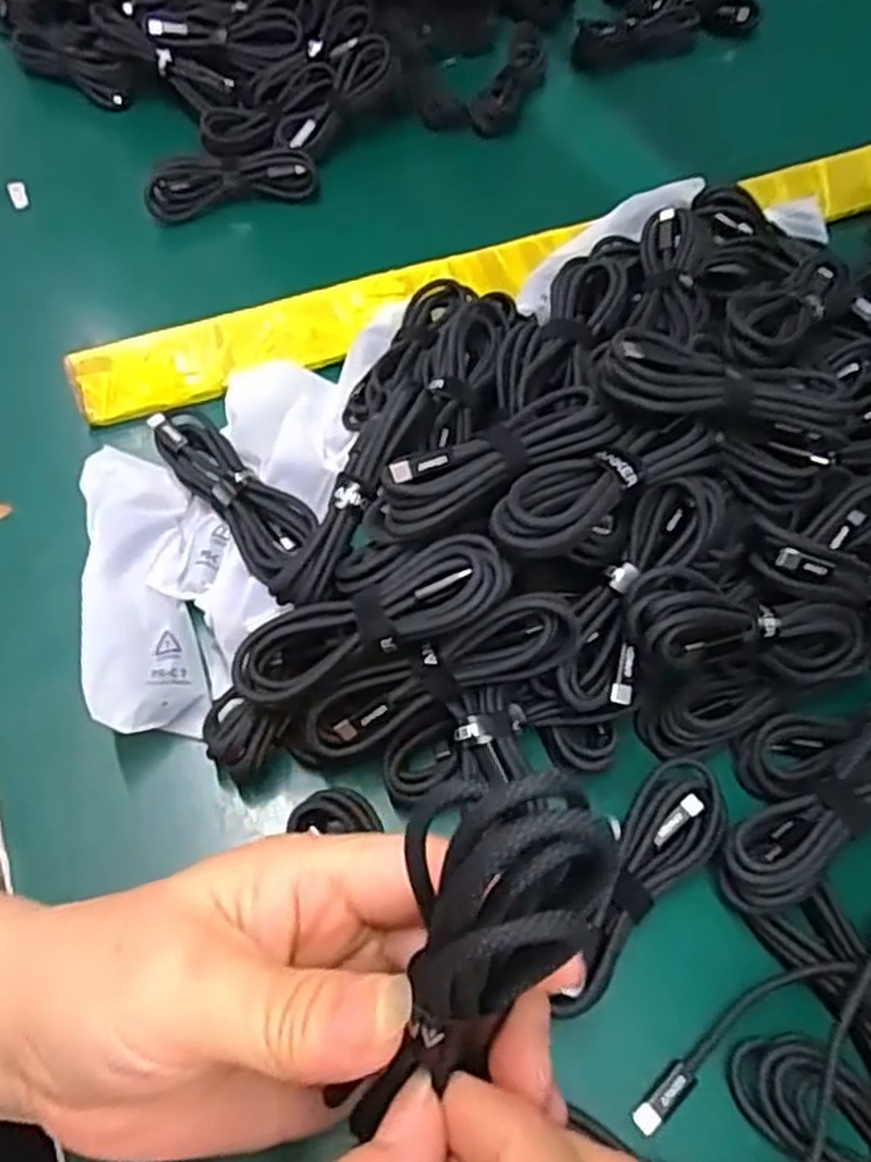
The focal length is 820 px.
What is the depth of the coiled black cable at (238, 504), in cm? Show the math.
Opposite edges: (154, 414), (293, 554)
Physical size ≈ 9.4 cm
Size in pixels = sqrt((293 - 154)^2 + (554 - 414)^2) = 197 px
Depth = focal length * physical size / size in pixels = 820 * 9.4 / 197 = 39.1 cm
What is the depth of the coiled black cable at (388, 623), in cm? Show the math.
Opposite edges: (234, 689), (507, 562)
Physical size ≈ 11.5 cm
Size in pixels = sqrt((507 - 234)^2 + (689 - 562)^2) = 301 px
Depth = focal length * physical size / size in pixels = 820 * 11.5 / 301 = 31.3 cm
